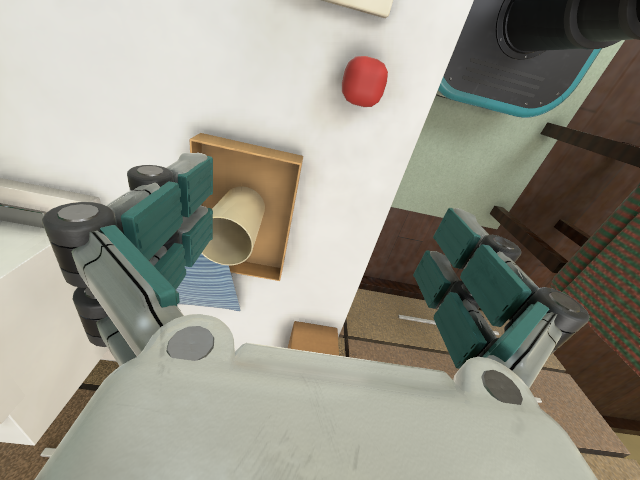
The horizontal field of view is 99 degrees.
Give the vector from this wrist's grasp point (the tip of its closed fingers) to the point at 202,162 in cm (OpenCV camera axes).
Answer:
(-5.5, -2.5, -2.7)

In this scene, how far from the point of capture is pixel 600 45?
1.827ft

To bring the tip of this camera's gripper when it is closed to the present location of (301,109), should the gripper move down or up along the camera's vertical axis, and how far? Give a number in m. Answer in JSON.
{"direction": "up", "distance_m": 0.167}

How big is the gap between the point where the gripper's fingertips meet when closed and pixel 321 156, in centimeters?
27.8

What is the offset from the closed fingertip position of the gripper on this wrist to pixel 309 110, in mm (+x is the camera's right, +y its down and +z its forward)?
(-17, -166, 220)

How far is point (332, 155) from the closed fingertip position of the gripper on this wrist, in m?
0.278

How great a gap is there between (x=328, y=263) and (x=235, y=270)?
0.555 ft

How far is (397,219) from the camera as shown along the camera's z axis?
129.5 centimetres

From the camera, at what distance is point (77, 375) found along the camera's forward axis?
1.755 ft

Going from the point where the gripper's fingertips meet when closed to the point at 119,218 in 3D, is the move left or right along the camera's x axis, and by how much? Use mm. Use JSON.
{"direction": "left", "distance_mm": 65}

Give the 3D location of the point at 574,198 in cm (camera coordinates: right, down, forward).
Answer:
(114.0, -18.6, 121.7)

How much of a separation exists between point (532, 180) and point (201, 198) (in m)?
1.453

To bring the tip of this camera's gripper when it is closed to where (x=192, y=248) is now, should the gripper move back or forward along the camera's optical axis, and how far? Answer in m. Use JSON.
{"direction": "back", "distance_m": 0.022}

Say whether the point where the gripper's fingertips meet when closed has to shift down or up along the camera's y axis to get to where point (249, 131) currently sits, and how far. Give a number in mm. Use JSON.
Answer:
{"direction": "up", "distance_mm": 144}

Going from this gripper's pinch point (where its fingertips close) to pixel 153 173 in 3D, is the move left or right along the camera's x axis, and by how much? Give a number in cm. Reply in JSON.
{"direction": "left", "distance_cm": 6.4}

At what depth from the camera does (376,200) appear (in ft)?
1.441

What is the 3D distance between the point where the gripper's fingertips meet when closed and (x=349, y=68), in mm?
240

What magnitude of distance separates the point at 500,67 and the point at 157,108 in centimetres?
91.1

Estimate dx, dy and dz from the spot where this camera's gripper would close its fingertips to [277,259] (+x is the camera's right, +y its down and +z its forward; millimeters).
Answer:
(-82, 46, 356)

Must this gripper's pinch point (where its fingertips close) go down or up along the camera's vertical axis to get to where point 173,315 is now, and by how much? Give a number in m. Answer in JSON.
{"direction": "down", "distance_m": 0.026}
